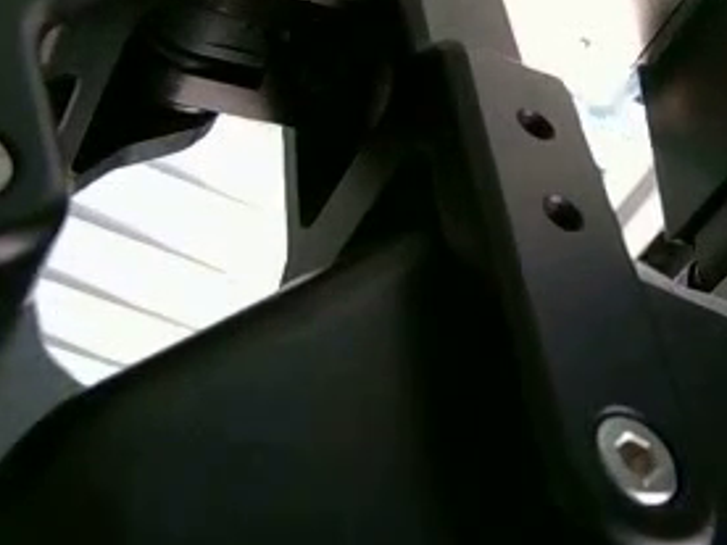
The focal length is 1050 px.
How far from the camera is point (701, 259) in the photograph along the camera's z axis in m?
0.130

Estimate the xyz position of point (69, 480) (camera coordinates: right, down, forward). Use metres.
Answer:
(-0.016, 0.011, 0.062)

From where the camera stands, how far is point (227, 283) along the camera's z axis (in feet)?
1.525

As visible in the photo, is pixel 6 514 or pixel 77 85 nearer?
pixel 6 514

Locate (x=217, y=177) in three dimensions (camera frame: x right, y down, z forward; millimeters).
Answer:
(-57, -38, 425)

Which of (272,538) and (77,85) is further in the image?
(77,85)

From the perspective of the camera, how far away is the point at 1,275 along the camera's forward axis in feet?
0.226

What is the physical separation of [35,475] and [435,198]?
1.53 inches

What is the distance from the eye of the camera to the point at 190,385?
2.68 inches

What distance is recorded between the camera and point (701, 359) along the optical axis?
8.8 centimetres

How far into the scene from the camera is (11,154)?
71mm

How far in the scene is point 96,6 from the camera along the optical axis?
0.088m

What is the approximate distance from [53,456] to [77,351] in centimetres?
45.5

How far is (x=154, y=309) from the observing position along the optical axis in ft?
1.574

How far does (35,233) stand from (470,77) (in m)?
0.039

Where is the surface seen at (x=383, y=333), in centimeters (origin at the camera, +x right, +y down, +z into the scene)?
(0.2, 0.4, 7.7)

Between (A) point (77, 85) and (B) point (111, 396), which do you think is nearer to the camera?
(B) point (111, 396)

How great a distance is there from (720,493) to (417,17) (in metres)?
0.050

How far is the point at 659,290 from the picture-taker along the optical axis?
91 millimetres

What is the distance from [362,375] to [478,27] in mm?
42

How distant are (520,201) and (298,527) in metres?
0.030
